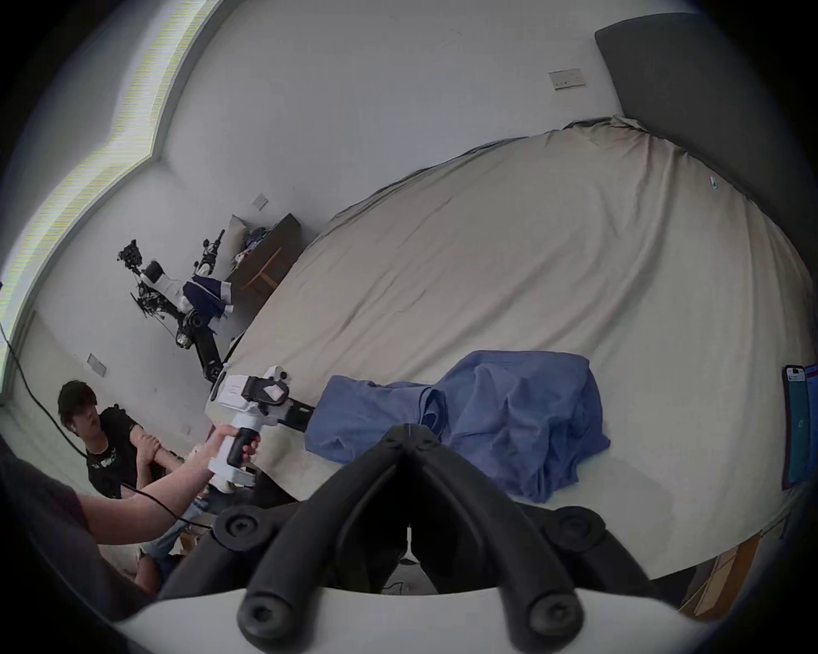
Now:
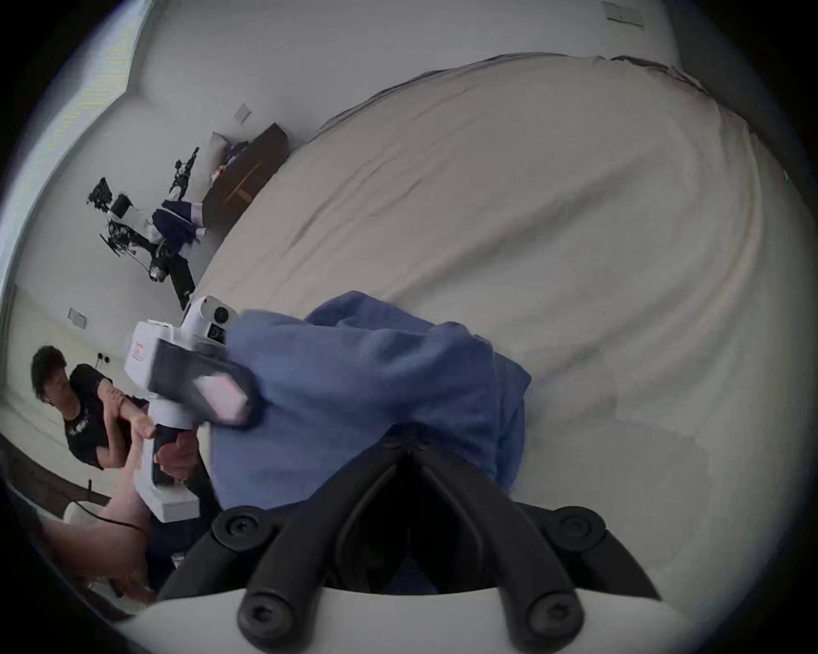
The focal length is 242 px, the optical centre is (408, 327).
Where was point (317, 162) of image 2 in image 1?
[341, 261]
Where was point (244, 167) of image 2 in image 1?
[266, 253]
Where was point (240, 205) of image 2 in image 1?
[264, 287]
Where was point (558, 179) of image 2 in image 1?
[503, 284]
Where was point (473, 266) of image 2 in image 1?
[460, 339]
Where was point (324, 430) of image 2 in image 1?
[403, 410]
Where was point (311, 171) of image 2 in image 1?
[338, 269]
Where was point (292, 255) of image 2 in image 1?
[345, 337]
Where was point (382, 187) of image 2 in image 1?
[404, 292]
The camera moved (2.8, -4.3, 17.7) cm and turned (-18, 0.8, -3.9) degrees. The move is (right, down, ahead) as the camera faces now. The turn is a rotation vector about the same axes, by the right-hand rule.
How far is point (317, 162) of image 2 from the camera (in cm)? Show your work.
Match in image 1: (341, 261)
Lens distortion: too large to triangulate
Depth: about 55.6 cm
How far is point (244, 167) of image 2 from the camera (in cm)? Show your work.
Match in image 1: (266, 253)
Lens distortion: too large to triangulate
Depth: about 104.2 cm
